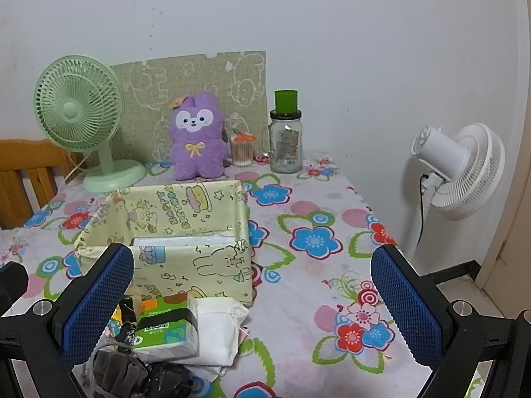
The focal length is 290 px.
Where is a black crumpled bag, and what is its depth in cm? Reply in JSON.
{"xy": [166, 381], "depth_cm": 18.0}
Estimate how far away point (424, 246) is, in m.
0.963
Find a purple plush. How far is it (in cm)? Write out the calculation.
Location: (197, 136)
Edges: (171, 139), (222, 133)
Size in pixels = sqrt((222 - 171)^2 + (139 - 133)^2) = 51 px
Real size: about 12.3 cm
Depth = focal length * real size / size in pixels = 290 * 12.3 / 51 = 69.9 cm
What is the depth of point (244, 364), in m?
0.232
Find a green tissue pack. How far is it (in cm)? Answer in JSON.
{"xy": [162, 327], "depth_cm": 21.3}
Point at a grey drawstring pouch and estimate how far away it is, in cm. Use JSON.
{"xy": [116, 374], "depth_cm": 17.0}
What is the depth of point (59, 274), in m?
0.345
